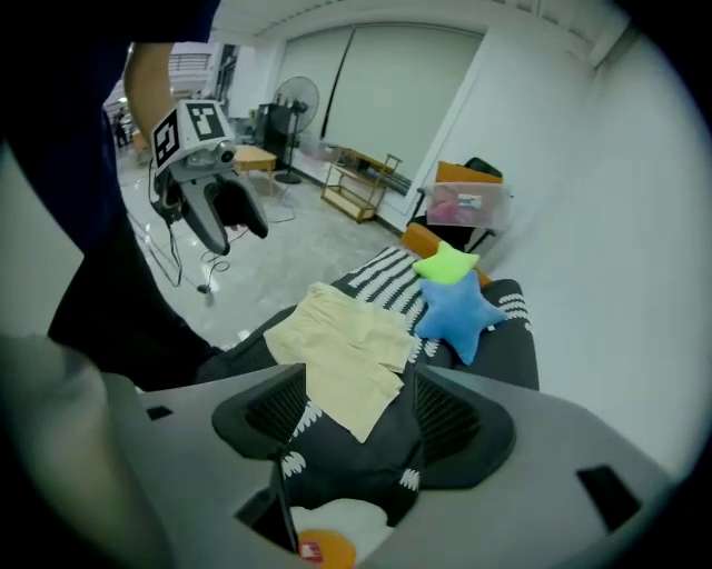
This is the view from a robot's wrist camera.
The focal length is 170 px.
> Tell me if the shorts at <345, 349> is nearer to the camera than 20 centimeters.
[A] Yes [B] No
[B] No
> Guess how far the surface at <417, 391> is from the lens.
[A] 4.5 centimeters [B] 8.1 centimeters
[B] 8.1 centimeters
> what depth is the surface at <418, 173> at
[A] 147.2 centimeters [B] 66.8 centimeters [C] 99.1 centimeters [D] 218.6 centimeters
[A] 147.2 centimeters
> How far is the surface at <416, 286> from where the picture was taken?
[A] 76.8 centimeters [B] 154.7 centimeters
[A] 76.8 centimeters
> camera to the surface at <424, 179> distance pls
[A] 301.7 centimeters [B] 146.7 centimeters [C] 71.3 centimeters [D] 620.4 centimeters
[B] 146.7 centimeters
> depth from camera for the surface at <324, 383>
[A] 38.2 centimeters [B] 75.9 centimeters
[A] 38.2 centimeters
